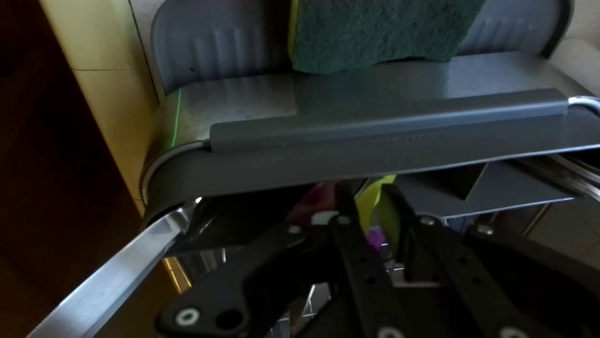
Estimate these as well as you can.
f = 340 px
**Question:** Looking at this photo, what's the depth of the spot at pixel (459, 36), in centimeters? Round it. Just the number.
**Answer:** 23

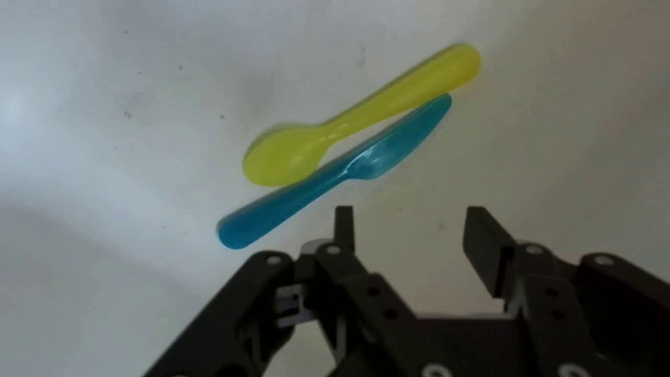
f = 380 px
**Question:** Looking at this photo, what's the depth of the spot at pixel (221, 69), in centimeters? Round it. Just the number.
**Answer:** 22

